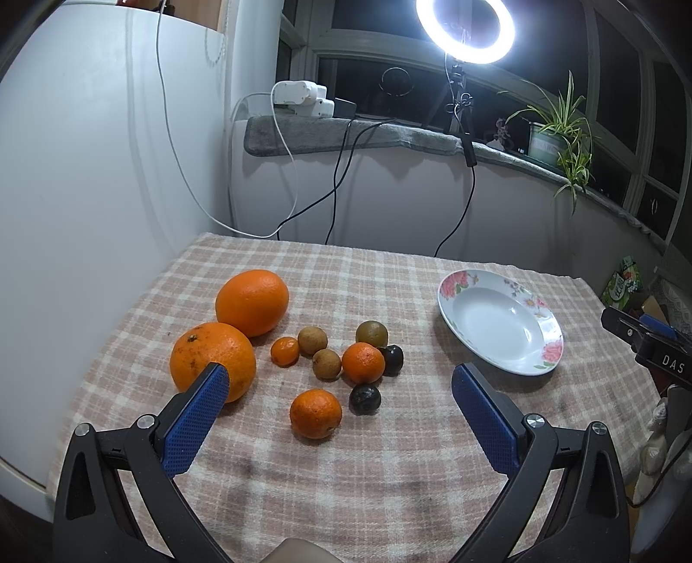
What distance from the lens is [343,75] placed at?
3.215 feet

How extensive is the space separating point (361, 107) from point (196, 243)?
1.12 metres

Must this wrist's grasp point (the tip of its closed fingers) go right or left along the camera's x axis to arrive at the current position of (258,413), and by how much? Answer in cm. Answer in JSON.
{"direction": "left", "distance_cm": 6.7}

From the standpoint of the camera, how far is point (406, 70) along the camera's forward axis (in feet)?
2.98

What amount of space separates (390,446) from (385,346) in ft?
0.32

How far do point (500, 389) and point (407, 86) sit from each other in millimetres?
1344

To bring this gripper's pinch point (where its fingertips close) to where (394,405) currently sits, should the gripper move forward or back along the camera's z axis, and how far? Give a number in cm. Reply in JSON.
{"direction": "forward", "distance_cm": 7.8}

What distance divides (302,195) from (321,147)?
0.11 m

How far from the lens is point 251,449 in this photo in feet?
0.54

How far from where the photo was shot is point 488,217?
0.52m

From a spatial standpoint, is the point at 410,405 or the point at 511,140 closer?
the point at 410,405

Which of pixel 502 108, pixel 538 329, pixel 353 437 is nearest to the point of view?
pixel 353 437

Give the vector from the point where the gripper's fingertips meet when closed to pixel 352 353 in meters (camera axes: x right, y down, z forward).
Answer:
(0.009, 0.020, 0.087)

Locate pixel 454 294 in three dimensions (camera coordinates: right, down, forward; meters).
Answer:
(0.140, 0.008, 0.309)

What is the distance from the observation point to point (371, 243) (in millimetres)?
587

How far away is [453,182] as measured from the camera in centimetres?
48.7

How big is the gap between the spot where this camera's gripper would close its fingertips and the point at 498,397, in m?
0.08

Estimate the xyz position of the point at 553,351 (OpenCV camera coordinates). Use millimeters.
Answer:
(244, 72, 228)

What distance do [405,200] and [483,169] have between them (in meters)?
0.19

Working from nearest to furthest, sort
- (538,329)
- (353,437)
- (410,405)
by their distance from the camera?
(353,437), (410,405), (538,329)

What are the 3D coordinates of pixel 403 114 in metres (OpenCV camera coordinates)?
(0.306, -0.856, 1.091)

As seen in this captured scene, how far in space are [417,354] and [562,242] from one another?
61.2cm

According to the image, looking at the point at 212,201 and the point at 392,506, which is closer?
the point at 392,506

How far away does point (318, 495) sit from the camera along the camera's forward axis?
0.467 ft

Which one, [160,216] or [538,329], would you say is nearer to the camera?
[538,329]

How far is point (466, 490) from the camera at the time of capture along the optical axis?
14.2cm

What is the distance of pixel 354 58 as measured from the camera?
34.40 inches
